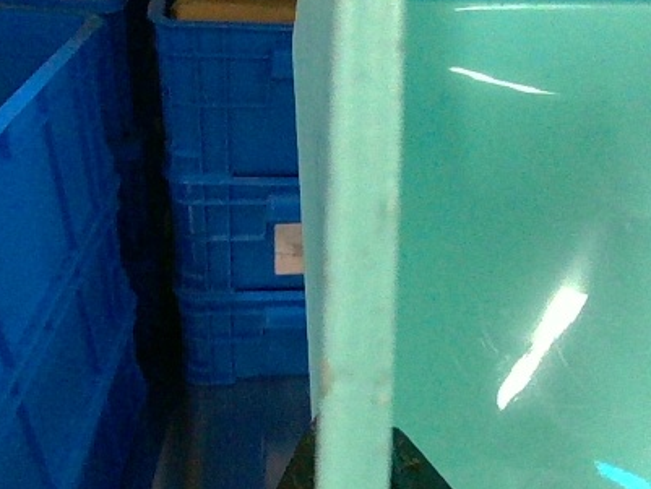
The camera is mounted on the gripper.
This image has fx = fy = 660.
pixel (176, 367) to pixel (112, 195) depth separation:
0.234 meters.
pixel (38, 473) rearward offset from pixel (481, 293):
0.358 meters.
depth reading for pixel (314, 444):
0.085 meters.
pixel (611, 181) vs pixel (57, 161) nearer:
Pixel (611, 181).
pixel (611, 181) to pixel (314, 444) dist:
0.109 meters.
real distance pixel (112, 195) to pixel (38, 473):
0.269 meters.
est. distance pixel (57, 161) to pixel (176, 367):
0.430 meters.
